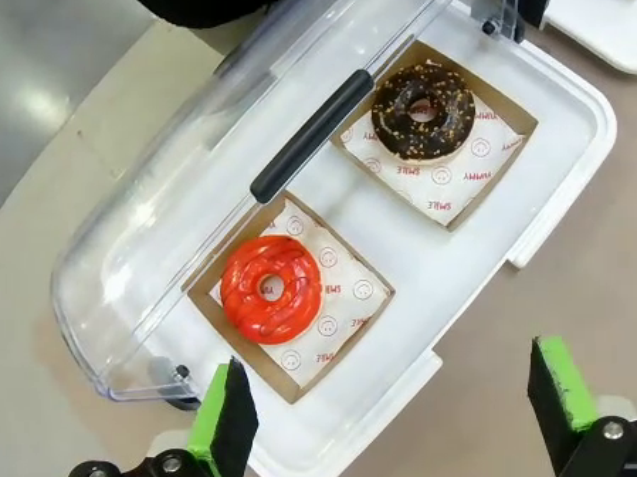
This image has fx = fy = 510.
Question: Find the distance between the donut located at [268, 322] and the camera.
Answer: 42.2 cm.

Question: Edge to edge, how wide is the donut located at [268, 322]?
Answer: 8.8 cm.

